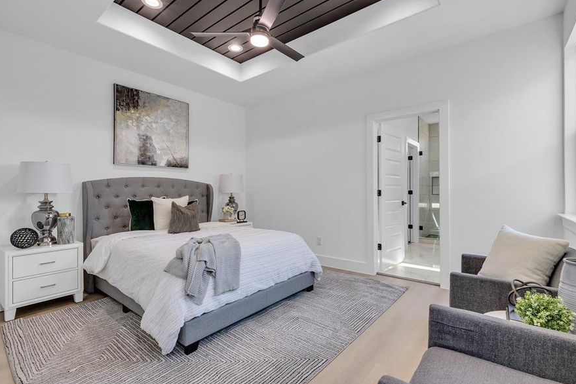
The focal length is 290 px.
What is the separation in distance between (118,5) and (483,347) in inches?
147

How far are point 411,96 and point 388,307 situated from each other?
2392 mm

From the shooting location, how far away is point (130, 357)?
196 cm

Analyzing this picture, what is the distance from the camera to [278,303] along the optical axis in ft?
9.34

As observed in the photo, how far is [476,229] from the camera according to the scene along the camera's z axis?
3.06 meters

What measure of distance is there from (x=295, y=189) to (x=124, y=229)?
7.86 feet

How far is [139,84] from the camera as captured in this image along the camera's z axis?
3773 mm

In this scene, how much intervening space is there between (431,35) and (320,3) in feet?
3.83

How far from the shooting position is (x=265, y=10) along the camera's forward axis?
83.5 inches

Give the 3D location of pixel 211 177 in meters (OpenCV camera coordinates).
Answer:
(-1.23, -0.24, 4.68)

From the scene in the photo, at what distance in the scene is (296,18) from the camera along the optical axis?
9.71ft

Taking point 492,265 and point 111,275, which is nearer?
point 492,265

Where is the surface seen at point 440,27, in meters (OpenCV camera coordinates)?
(1.45, -1.56, 2.77)

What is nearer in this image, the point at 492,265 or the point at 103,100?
the point at 492,265

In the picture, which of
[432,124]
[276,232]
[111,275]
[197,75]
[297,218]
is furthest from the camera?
[432,124]

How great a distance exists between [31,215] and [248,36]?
2.73m

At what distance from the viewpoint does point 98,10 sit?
8.16 feet

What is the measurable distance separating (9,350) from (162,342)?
1172mm

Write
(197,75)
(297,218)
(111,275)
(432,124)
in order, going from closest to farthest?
(111,275) < (197,75) < (297,218) < (432,124)

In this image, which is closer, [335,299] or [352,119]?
[335,299]

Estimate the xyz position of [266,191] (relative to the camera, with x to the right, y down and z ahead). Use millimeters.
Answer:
(-371, -5, 4972)

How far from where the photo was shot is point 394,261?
4.29 metres

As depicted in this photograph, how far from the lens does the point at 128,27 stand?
286 cm
